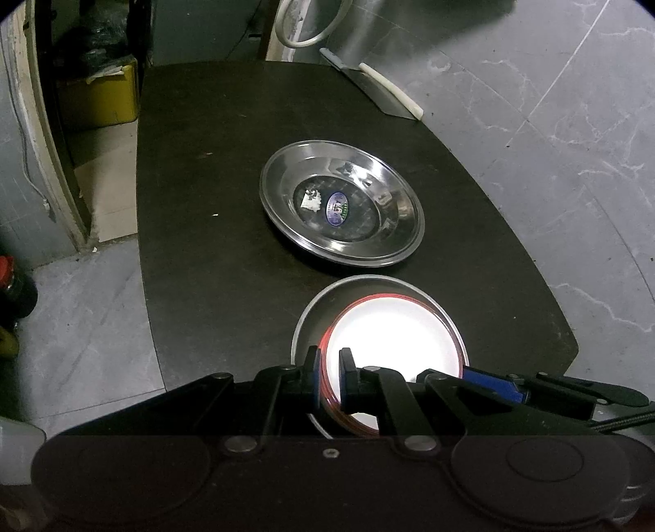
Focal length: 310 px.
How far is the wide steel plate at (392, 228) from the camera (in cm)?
29.1
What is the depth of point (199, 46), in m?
0.788
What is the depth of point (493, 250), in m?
0.367
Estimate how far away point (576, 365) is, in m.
0.345
